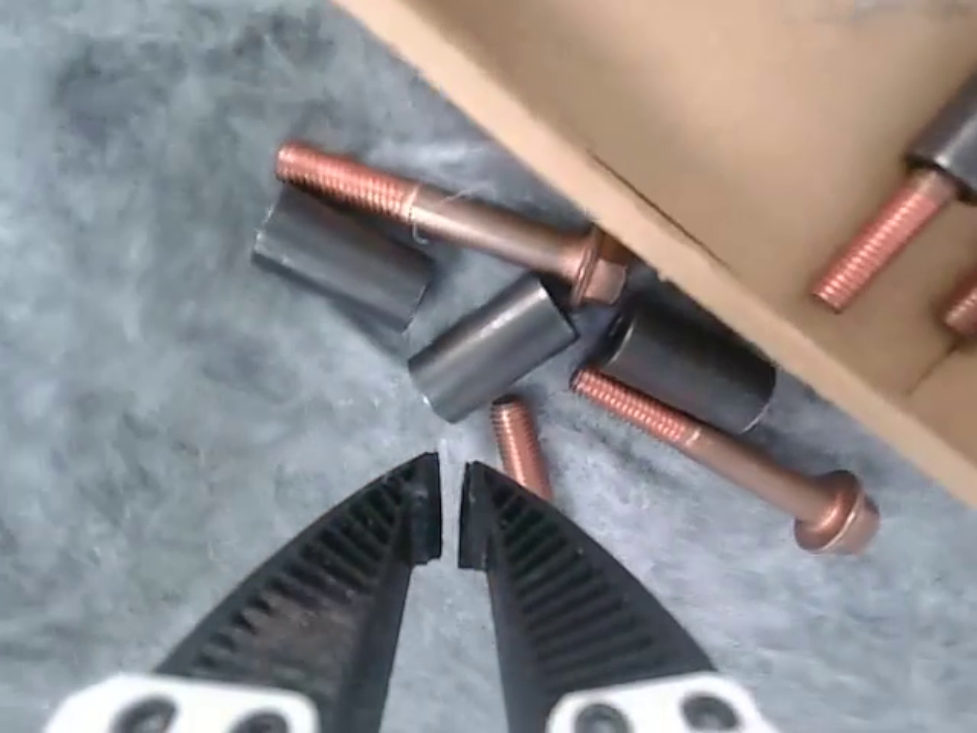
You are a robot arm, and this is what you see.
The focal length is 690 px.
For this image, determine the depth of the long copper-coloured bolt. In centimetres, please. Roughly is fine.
roughly 14 cm

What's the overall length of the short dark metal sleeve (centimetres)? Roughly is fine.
roughly 3 cm

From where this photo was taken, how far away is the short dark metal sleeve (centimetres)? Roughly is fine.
roughly 14 cm

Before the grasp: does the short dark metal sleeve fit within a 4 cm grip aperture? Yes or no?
yes

